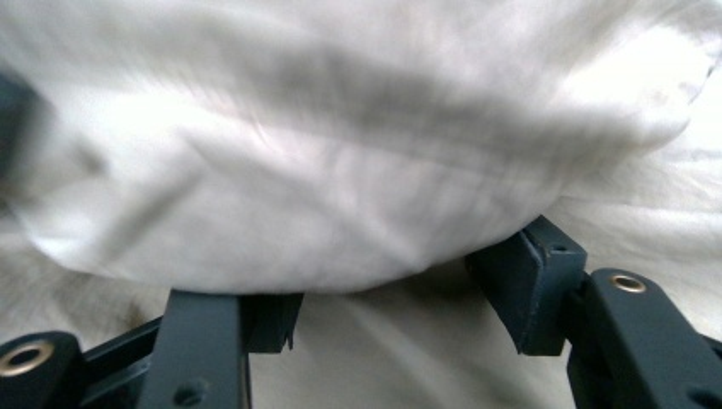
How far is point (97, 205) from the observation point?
58mm

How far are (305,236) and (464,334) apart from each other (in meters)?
0.075

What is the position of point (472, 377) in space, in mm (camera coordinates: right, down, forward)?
(35, 54, 115)

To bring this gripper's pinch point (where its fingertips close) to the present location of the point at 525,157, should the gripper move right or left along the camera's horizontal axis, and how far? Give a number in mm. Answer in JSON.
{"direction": "right", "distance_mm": 22}

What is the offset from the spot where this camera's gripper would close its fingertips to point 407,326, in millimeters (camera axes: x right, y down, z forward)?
(7, 34, 9)

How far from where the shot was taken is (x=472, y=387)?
0.373ft

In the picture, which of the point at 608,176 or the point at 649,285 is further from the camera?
the point at 608,176

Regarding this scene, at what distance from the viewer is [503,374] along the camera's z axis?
0.323ft

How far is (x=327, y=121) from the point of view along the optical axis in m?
0.061

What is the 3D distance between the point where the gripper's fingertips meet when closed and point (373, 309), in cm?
3.1

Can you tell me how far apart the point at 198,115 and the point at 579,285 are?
0.076 meters

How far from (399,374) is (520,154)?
8.1 cm

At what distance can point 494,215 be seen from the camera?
73mm

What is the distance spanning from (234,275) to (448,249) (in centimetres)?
4.1

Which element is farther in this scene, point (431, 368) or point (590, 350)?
point (431, 368)

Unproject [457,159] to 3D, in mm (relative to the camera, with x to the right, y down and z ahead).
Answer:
(17, -8, 66)

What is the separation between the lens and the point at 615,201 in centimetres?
12.4

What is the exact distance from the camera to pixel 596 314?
0.063m

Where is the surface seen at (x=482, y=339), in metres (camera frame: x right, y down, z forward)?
(0.036, 0.040, 0.110)

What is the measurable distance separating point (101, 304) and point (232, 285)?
0.205 feet

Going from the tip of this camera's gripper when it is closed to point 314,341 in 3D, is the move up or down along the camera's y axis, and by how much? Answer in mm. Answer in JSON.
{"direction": "down", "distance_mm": 35}

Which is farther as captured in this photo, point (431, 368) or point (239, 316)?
point (431, 368)

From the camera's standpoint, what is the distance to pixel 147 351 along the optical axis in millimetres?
66

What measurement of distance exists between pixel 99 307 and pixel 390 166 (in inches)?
3.61

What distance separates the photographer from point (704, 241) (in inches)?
4.81
